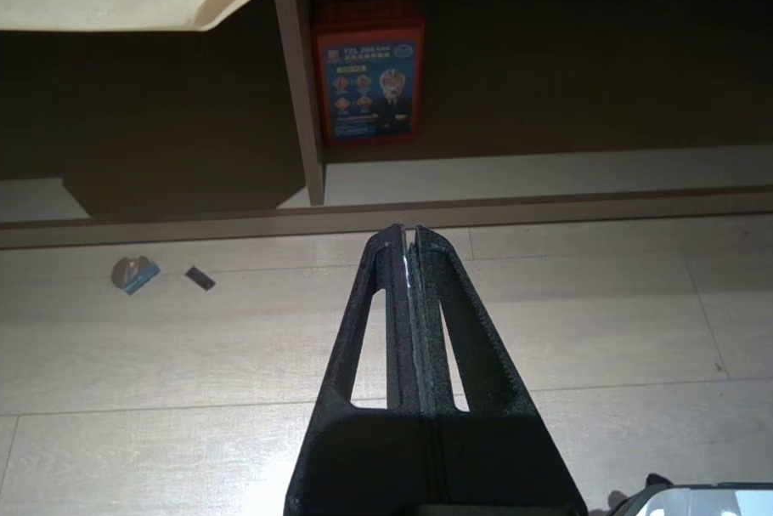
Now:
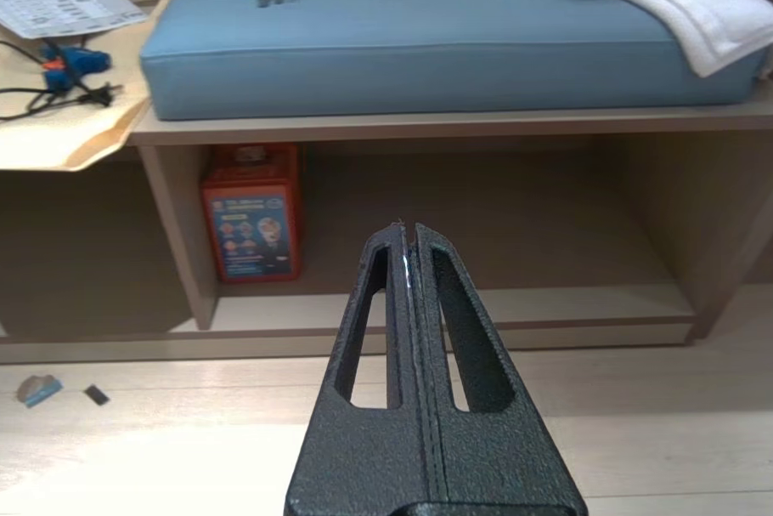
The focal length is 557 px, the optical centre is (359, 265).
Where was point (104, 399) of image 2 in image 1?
[210, 282]
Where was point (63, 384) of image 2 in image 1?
[160, 267]
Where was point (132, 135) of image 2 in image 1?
out of view
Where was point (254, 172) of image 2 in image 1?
[376, 8]
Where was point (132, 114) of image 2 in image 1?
out of view
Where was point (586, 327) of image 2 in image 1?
[748, 194]
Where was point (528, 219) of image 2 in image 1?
[676, 58]
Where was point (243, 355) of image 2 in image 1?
[356, 230]
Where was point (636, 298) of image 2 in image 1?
out of view
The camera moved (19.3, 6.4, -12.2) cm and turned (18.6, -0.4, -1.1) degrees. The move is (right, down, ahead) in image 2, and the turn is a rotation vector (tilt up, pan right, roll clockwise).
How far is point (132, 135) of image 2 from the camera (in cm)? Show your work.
In image 1: out of view, so can't triangulate
Estimated depth: about 64.8 cm
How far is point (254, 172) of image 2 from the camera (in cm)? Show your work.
In image 1: (376, 8)
Lens distortion: small
Corrected for the turn = (376, 8) rotated by (-18.6, 0.4, 1.1) degrees = (381, 205)
Disparity in x = 381 - 254 = 127 px
Pixels from centre = 381 - 359 = 22 px
Depth = (focal length * move right - pixels from centre * move ahead) / disparity = (557 * 19.3 - 22 * (-12.2)) / 127 = (10750.1 - (-268.4)) / 127 = 11018.5 / 127 = 86.8 cm
